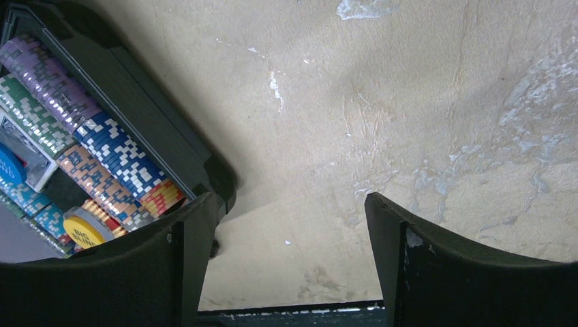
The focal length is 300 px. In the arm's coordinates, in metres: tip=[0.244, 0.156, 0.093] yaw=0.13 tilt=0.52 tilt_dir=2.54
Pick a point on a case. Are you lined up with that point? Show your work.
Case: pixel (150, 130)
Spot straight below the gripper: (337, 132)
Offset right in the image ≈ -0.133 m
Offset up in the image ≈ -0.003 m
Image right, in the arm's axes = (cos(yaw), sin(yaw)) = (cos(0.13), sin(0.13)) = (0.992, 0.130)
Image up, in the arm's axes = (-sin(yaw), cos(yaw)) = (-0.130, 0.992)
Move = offset right × image right + offset up × image up = -0.133 × (0.992, 0.130) + (-0.003) × (-0.130, 0.992) = (-0.132, -0.020) m
New position = tip + move = (0.244, 0.156) + (-0.132, -0.020) = (0.112, 0.136) m
Distance to move = √((-0.132)² + (-0.020)²) = 0.134 m
Lined up (within 0.02 m)? 0.134 ≥ 0.02, so no
